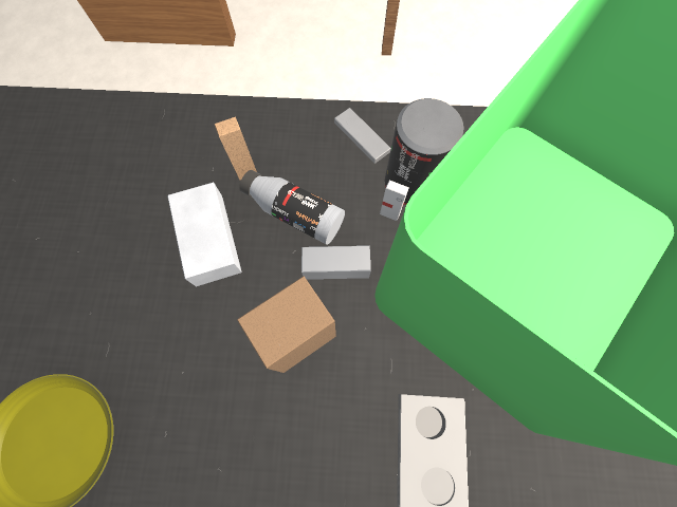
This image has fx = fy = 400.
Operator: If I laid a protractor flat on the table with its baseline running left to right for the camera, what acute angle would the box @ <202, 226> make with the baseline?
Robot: 72 degrees
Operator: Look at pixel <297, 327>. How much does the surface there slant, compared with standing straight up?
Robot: 90 degrees
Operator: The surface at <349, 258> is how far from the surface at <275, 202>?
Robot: 11 cm
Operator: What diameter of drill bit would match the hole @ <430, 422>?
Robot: 3 cm
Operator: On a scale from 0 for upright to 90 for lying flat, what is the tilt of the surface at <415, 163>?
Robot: 0 degrees
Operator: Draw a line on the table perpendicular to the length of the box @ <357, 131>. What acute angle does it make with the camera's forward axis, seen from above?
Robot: 51 degrees
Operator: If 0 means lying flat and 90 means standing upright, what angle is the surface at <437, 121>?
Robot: 0 degrees
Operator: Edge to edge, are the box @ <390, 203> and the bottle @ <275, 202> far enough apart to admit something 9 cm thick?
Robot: nope
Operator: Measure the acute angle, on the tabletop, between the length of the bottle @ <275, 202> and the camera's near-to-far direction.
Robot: 60 degrees
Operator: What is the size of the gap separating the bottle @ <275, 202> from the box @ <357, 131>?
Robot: 9 cm
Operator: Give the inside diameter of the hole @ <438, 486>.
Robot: 3 cm
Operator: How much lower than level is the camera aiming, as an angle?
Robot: 71 degrees
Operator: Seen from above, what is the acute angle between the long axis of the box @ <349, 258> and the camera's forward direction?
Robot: 89 degrees
